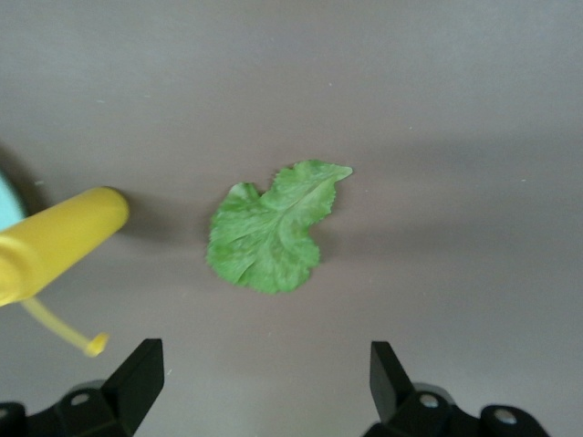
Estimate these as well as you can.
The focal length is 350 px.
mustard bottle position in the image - [55, 242]
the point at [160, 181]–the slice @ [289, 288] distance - No slice in view
